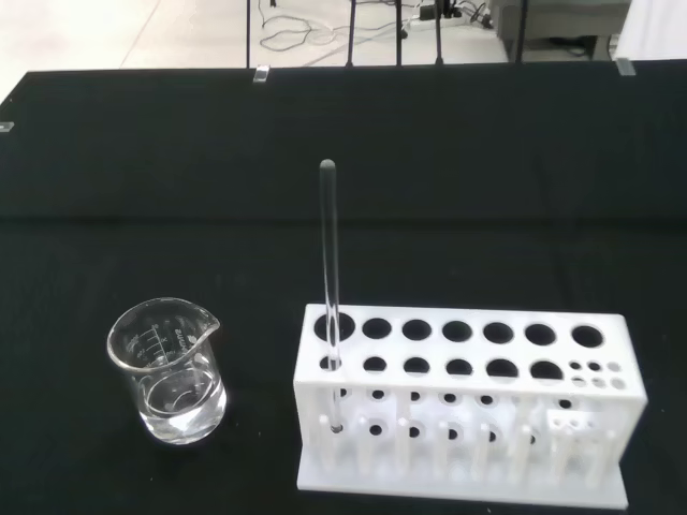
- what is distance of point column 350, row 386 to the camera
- 17.3 in
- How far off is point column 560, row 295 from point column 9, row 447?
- 18.9 in
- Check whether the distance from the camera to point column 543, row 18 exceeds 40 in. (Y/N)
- Y
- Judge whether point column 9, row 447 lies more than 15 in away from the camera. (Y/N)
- Y
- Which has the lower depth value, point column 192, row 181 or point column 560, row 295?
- Point column 560, row 295
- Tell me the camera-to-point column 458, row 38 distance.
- 97.9 in
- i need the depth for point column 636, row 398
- 16.5 in
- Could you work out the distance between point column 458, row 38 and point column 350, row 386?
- 89.9 in
